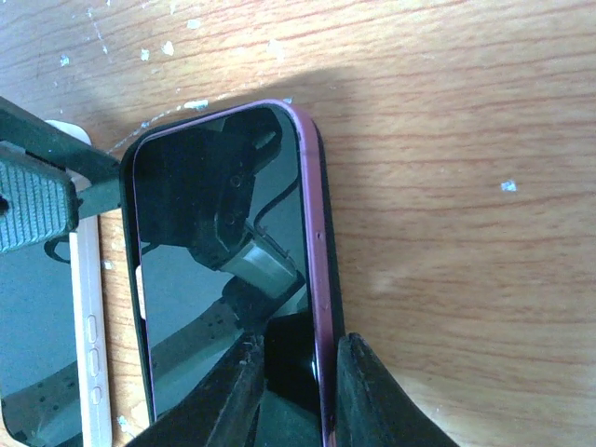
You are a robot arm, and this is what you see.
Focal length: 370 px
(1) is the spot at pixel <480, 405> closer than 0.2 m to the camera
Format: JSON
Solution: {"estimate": true}
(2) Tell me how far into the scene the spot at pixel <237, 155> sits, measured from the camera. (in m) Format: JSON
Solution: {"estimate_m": 0.099}
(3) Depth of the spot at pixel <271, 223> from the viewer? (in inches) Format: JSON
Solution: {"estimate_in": 3.8}
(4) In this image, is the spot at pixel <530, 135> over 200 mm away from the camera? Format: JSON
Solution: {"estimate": false}
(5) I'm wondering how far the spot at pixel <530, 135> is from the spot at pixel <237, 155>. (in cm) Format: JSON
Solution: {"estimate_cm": 7.1}
